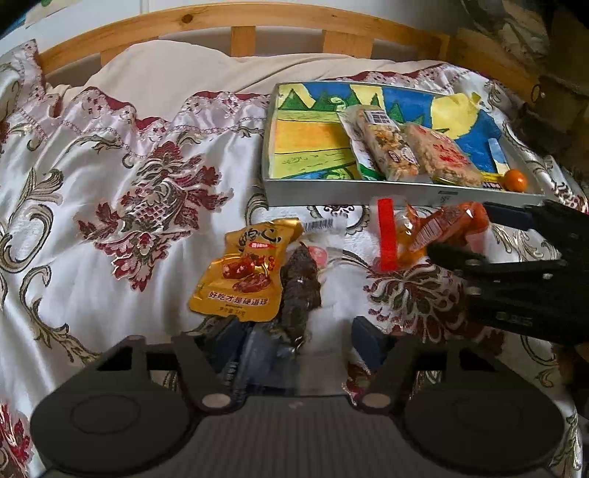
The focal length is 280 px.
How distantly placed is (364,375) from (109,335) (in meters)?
0.173

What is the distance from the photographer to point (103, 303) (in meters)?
0.159

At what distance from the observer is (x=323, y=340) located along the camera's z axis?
16.6 centimetres

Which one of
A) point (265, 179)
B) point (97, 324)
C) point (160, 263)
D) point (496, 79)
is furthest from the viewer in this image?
point (496, 79)

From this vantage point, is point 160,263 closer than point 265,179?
Yes

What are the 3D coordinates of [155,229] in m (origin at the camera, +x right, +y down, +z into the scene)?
(-0.122, -0.022, 0.212)

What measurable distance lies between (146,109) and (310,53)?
32.1cm

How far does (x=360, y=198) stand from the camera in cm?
26.1

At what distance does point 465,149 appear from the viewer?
1.088 feet

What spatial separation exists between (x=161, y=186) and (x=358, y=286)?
205 mm

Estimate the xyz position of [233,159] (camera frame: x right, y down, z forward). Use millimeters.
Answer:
(-72, -110, 293)

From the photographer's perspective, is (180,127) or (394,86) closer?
(180,127)

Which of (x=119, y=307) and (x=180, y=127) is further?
(x=180, y=127)

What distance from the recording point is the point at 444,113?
0.380 metres

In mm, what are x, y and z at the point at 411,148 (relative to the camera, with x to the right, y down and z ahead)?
(125, -118, 265)

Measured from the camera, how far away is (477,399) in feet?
0.165

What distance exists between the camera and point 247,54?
0.421m

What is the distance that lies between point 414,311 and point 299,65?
450mm

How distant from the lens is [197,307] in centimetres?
17.1

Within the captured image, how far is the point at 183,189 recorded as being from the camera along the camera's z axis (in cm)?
24.2

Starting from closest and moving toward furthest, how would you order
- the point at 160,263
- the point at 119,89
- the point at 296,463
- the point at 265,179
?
1. the point at 296,463
2. the point at 160,263
3. the point at 265,179
4. the point at 119,89

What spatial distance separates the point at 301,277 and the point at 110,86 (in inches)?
16.45

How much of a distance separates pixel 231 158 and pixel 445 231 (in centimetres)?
23.7
